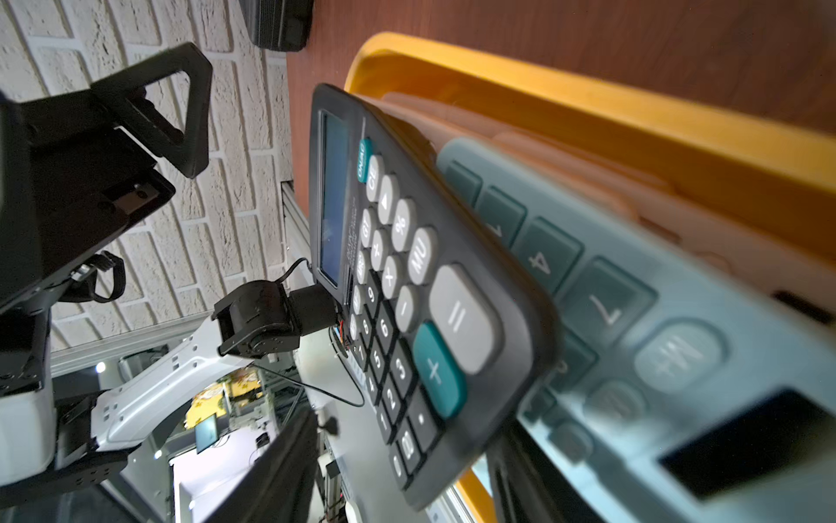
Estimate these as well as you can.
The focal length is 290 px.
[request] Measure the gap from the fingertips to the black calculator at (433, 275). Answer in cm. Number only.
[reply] 4.9
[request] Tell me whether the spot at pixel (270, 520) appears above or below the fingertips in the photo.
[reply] below
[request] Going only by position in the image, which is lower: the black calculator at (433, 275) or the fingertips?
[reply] the fingertips
